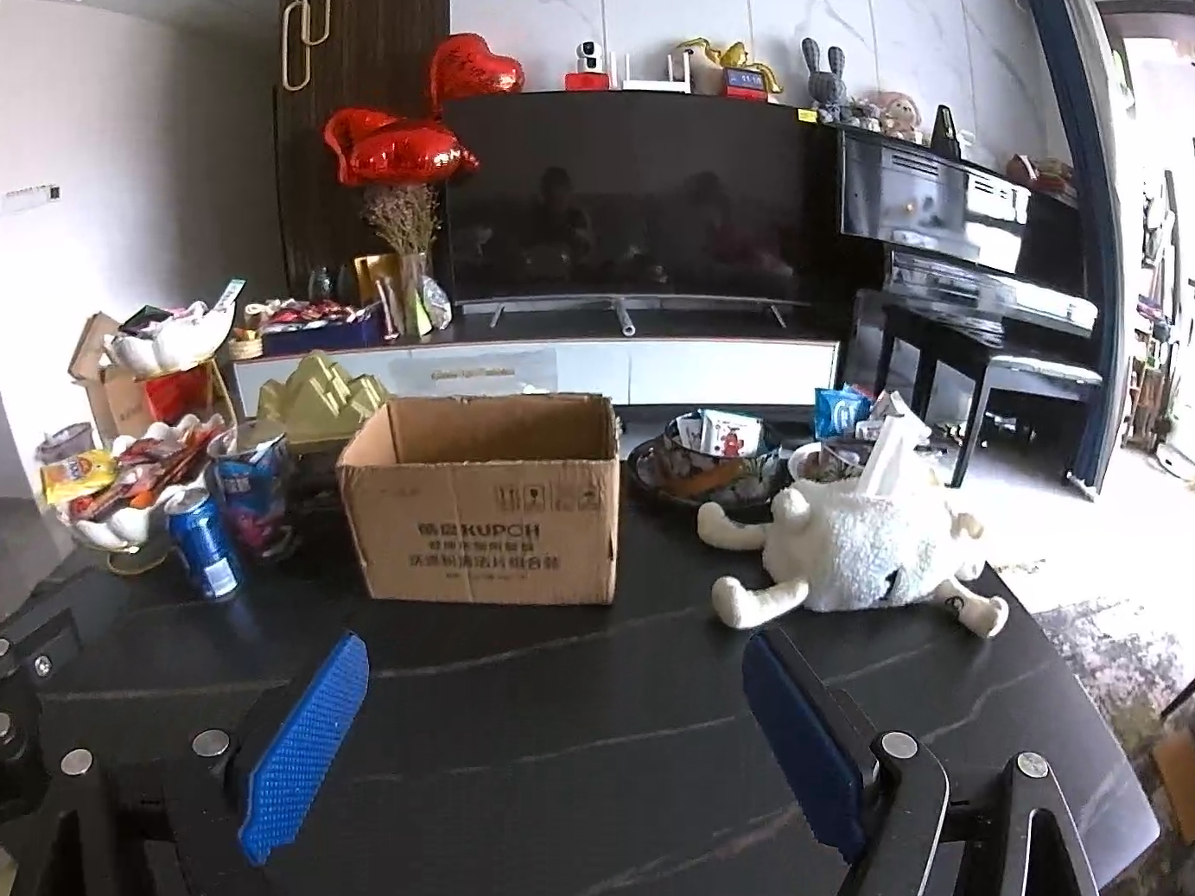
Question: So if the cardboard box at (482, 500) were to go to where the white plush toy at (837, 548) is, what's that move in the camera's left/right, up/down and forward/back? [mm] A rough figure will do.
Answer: right: 307, then down: 43, then back: 8

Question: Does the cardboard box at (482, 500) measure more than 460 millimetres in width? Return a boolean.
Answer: false

